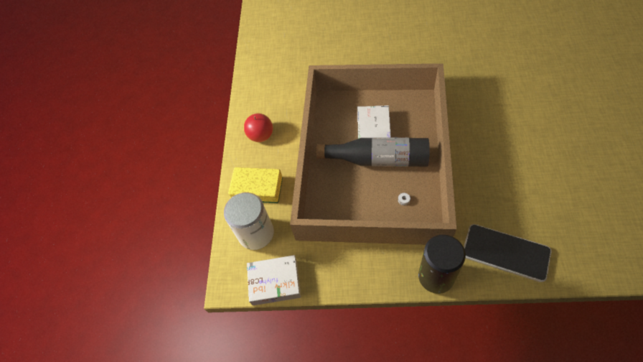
Checking: how far is the box at (x=273, y=280) from my camera right now?
(A) 225 mm
(B) 436 mm
(C) 847 mm
Answer: C
Checking: how far is the can at (x=249, y=220) from my camera right now?
(A) 822 mm
(B) 1541 mm
Answer: A
Checking: how far is the bottle at (x=379, y=151) from my camera right now?
(A) 468 mm
(B) 932 mm
(C) 1855 mm
Answer: B
